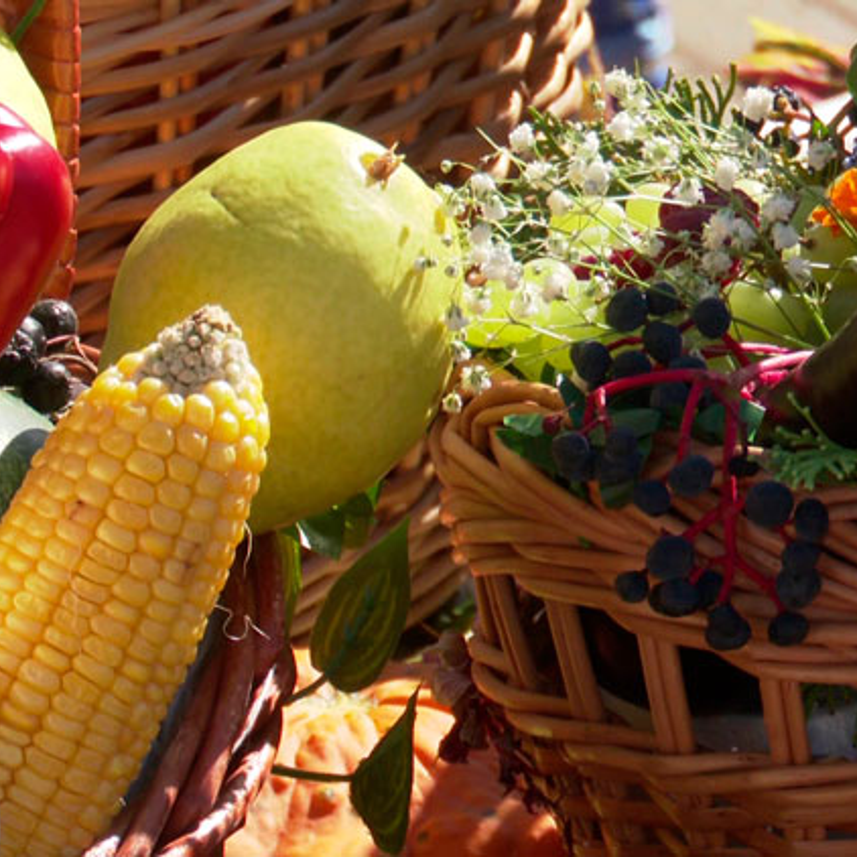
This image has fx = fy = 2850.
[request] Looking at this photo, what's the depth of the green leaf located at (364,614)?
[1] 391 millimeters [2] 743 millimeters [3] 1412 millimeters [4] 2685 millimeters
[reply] 2
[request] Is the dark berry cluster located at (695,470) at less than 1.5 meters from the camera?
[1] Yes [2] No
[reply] 1
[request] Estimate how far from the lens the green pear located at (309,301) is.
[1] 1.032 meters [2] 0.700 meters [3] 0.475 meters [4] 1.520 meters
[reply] 2
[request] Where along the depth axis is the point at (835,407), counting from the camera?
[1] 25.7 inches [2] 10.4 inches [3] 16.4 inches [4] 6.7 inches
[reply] 1
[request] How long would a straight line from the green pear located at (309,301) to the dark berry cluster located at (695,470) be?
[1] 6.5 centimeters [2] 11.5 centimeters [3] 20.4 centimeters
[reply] 2
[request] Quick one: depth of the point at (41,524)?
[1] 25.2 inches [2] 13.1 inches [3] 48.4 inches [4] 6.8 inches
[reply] 1
